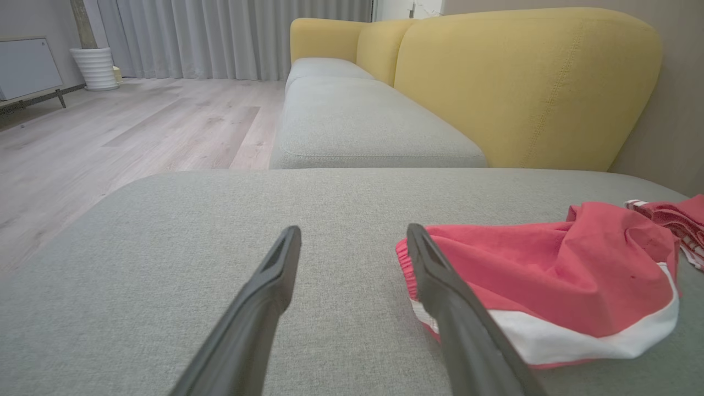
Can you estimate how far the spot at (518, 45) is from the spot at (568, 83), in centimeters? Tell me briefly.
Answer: distance from the spot at (568, 83) to the spot at (518, 45) is roughly 17.5 centimeters
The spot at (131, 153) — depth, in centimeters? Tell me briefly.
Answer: Measured from the camera, the spot at (131, 153) is 134.1 centimeters away.
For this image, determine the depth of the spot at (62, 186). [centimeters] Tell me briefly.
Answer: From the lens, the spot at (62, 186) is about 104.9 centimeters away.
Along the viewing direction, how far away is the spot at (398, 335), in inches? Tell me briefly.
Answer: The distance between the lens and the spot at (398, 335) is 8.2 inches.
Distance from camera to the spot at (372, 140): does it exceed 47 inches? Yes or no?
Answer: no
